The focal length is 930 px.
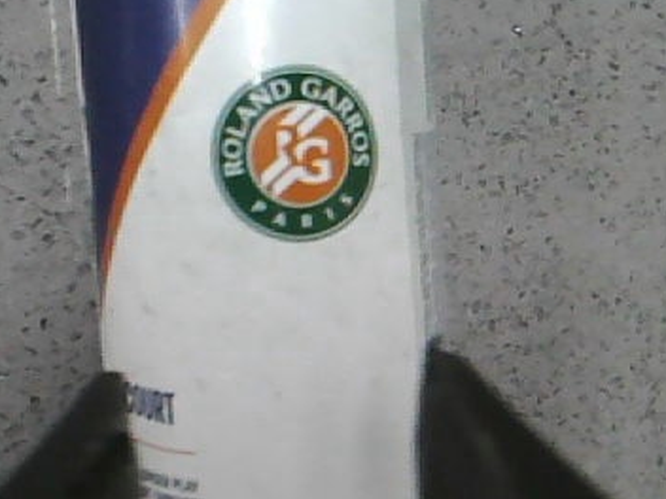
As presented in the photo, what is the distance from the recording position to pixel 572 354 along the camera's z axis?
0.276 metres

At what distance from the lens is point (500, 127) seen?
10.13 inches

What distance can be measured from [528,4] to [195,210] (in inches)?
5.59

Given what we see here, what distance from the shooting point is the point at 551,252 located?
269 mm

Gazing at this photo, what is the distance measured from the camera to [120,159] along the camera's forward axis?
0.155 m

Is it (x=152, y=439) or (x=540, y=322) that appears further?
(x=540, y=322)

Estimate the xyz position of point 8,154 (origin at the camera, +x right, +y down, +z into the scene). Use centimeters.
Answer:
(-7.5, -2.2, 21.1)

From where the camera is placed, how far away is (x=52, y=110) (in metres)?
0.213

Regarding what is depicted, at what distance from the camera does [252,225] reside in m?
0.151

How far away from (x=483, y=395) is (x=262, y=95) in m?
0.060

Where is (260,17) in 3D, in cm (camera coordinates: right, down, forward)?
(-1.1, -3.7, 14.5)

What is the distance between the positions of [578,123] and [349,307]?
135 millimetres

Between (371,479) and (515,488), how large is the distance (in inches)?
2.44

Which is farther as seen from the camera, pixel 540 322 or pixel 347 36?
pixel 540 322

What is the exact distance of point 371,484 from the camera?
0.163 m

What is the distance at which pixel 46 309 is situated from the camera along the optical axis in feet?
0.719

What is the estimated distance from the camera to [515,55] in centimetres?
25.6

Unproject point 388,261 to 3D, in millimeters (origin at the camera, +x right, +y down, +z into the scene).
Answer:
(9, 2, 158)

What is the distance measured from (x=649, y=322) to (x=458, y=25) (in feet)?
0.347

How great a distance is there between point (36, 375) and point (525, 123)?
0.145 m

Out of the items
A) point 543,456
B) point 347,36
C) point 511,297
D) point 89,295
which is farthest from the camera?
point 511,297

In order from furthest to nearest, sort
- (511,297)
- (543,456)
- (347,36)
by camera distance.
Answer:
(511,297) > (347,36) > (543,456)
